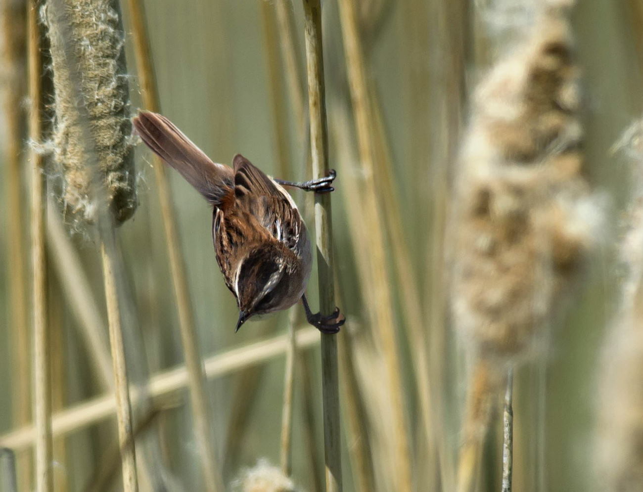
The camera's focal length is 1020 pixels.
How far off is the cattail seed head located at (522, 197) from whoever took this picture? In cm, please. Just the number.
45.5

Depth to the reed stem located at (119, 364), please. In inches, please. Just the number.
17.8

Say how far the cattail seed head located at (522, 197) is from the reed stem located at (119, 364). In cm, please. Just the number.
19.3

